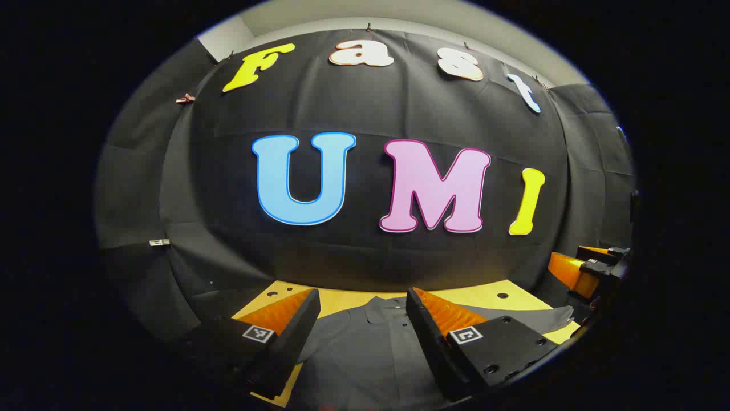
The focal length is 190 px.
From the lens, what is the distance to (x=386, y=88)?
452 mm

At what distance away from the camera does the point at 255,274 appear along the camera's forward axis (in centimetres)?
65.6

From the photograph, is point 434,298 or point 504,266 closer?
point 434,298

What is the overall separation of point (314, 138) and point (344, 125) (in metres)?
0.101

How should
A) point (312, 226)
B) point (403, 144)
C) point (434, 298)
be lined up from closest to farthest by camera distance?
1. point (434, 298)
2. point (403, 144)
3. point (312, 226)

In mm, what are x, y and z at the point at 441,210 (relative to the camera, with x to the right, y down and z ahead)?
(232, 0, 519)

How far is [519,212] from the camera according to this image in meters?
0.507

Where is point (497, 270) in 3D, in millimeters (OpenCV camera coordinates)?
(574, 296, 601)

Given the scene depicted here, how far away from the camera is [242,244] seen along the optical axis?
599 mm

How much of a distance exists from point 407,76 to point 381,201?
0.490m

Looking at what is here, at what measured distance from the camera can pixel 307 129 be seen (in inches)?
19.22

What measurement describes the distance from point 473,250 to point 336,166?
573mm

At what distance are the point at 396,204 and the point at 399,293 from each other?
41.4 cm

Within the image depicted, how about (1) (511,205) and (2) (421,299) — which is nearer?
(2) (421,299)

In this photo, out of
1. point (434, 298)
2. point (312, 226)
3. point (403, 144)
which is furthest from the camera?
point (312, 226)

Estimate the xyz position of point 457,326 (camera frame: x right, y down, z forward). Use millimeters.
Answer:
(56, 80, 79)

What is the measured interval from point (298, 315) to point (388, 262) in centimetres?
52.7

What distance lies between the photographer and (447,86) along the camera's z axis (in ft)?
1.427

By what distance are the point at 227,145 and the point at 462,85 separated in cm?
88.6

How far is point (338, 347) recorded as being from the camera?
342mm

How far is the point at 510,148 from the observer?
0.463 meters

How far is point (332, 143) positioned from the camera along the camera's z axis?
49.2cm

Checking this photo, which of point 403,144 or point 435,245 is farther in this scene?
point 435,245
